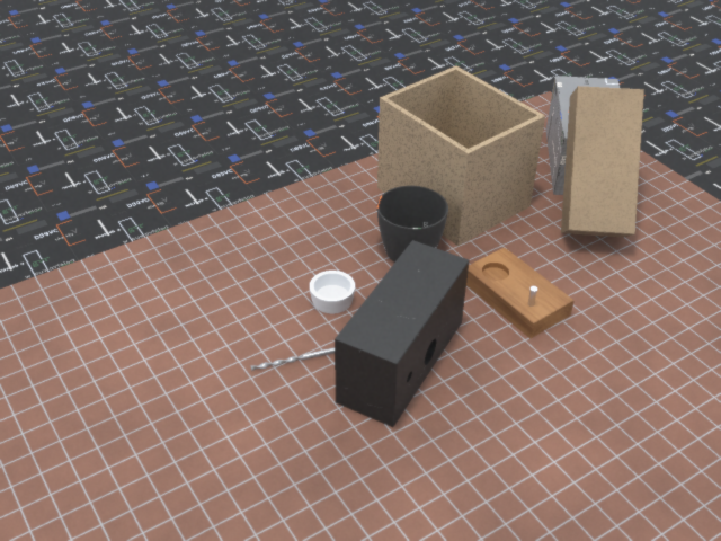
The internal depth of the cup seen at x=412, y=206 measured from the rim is 3.8 cm.
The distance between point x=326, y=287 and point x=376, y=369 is 12.6 cm.
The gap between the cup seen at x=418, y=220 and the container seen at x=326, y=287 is 4.0 cm.
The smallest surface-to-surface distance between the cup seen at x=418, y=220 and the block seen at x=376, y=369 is 3.1 cm.
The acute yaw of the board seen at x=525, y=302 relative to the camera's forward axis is 37°.
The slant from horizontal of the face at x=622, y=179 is 47°.
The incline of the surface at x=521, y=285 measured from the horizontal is 0°.
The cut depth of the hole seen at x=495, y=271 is 0.5 cm.
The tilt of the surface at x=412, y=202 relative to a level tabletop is 82°.
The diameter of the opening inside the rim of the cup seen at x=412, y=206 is 4.8 cm.
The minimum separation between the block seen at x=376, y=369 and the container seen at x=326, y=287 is 3.2 cm.
